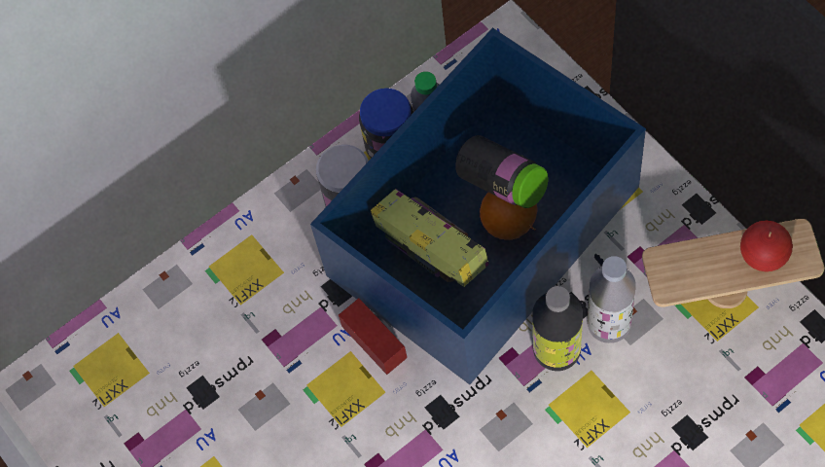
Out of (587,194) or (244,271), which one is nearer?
(587,194)

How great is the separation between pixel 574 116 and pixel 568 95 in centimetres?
4.6

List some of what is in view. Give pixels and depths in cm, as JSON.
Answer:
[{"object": "block", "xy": [373, 336], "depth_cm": 213.0}, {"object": "bottle", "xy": [556, 329], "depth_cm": 201.4}]

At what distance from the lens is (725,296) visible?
2.153 m

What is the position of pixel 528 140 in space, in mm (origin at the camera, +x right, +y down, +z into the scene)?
(168, -134, 2285)

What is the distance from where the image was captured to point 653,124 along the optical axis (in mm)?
2873

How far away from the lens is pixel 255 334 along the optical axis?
2.192m

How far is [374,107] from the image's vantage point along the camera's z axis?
2.215 metres

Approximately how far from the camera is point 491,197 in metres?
2.168

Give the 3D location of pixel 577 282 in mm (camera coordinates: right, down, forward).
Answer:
(228, 68, 2188)

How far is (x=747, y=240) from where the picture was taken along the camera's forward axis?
6.688 feet

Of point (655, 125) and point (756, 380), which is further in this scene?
point (655, 125)

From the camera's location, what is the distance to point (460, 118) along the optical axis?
7.392ft

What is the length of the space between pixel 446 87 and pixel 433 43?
26.17 inches

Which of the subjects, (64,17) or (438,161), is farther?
(438,161)

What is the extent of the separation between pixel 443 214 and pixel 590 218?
0.746ft

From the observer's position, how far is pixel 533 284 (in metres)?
2.096

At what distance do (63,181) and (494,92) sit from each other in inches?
25.65
